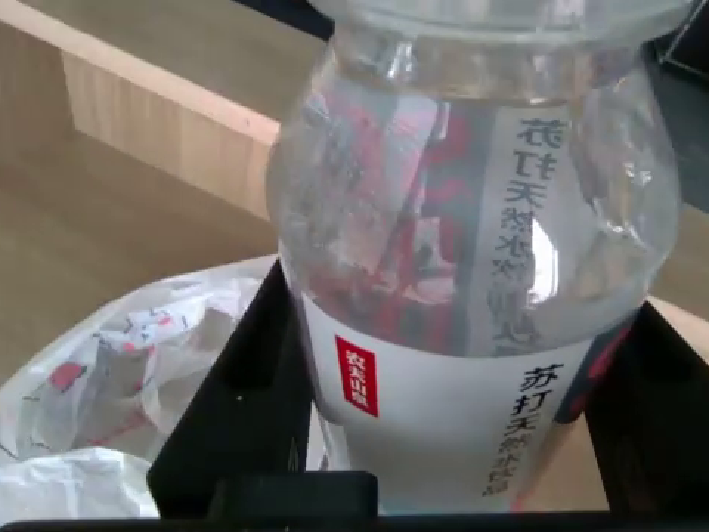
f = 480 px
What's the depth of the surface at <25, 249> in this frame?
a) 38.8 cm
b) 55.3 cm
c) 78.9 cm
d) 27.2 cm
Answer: b
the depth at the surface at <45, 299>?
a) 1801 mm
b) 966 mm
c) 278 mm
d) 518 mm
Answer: d
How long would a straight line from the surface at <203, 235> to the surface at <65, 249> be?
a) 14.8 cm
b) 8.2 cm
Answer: a
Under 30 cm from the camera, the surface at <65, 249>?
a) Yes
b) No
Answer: b
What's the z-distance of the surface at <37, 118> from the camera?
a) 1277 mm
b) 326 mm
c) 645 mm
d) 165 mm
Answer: c
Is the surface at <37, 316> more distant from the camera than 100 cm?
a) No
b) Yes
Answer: a
